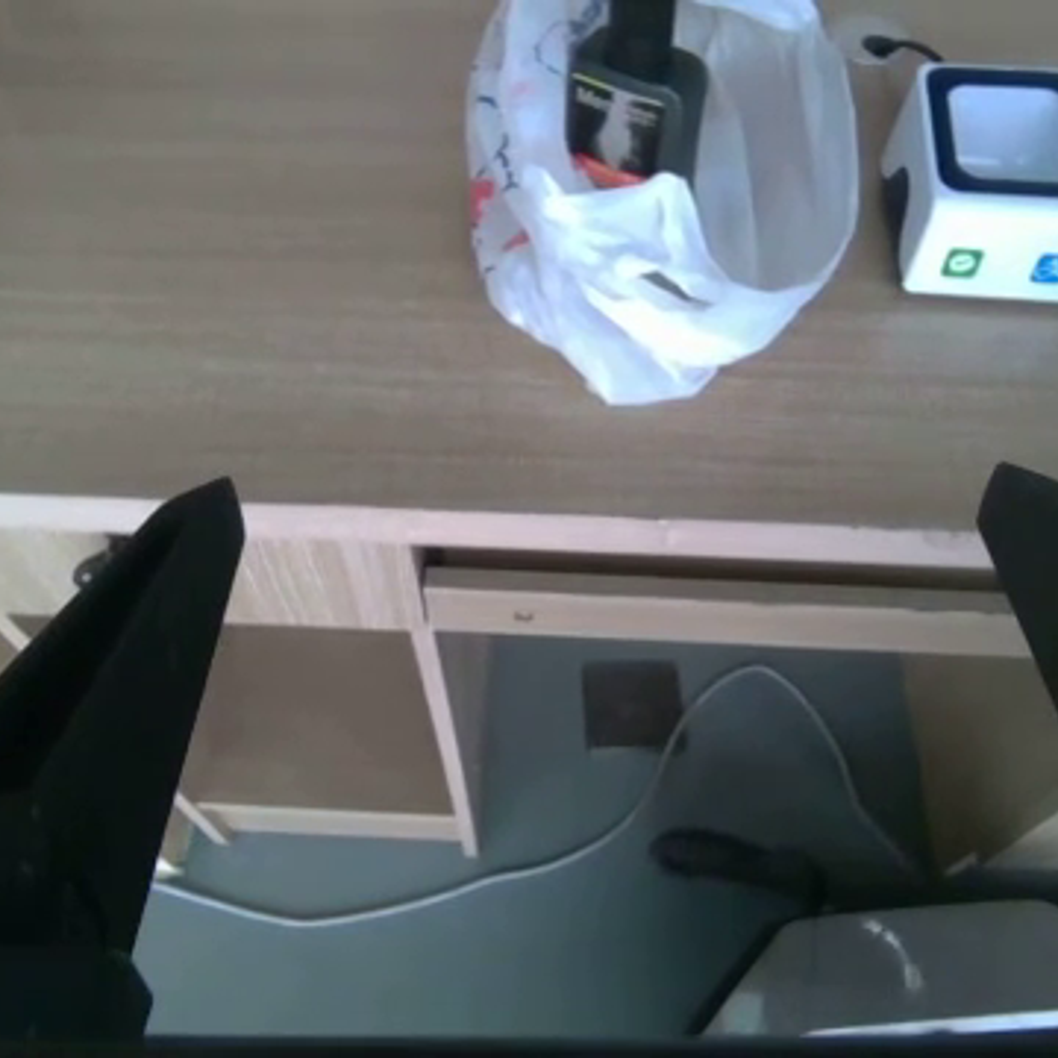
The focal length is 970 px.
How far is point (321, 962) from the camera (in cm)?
100.0
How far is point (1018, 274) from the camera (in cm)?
49.6
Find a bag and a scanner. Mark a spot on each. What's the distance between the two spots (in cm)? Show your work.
Bag: at (756, 239), depth: about 49.7 cm
Scanner: at (1000, 180), depth: about 47.7 cm
Gap in the image plane: about 11.8 cm
Depth gap = 49.7 - 47.7 = 2.0 cm
Straight-line distance = sqrt(gap in the image plane^2 + depth gap^2) = sqrt(11.8^2 + 2.0^2) = 12.0 cm
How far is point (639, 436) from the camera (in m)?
0.46
